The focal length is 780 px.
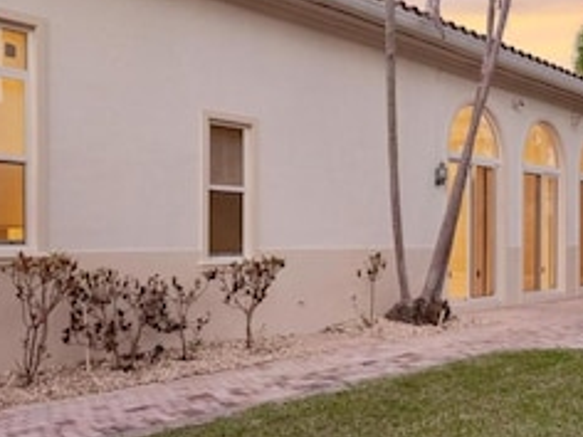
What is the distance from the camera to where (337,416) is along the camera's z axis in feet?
18.2

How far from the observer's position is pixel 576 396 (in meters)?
6.30

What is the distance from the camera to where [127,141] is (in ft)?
26.1

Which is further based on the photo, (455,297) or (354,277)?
(455,297)

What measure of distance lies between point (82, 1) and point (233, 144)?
2.49 meters

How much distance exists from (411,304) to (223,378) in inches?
171

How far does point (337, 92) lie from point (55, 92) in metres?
4.43

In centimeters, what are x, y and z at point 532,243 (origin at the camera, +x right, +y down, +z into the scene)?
(459, 52, 1537)

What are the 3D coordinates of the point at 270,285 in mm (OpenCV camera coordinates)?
(-265, 823, 9451)

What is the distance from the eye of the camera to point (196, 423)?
5399mm

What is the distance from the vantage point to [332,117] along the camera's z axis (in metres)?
10.7

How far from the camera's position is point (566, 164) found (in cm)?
1629

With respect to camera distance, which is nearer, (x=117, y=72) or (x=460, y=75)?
(x=117, y=72)

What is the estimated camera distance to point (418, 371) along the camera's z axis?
7.43 m

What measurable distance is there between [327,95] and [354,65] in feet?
2.44

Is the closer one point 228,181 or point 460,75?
point 228,181

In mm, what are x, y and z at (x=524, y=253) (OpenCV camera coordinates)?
(4376, 695, 15092)

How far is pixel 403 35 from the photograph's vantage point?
1151 cm

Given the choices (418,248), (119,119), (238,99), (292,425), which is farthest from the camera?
(418,248)

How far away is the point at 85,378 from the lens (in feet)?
22.5

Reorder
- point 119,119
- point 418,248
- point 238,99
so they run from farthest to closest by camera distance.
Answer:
point 418,248, point 238,99, point 119,119

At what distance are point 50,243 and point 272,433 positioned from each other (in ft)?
10.6

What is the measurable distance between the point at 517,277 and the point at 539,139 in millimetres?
3004
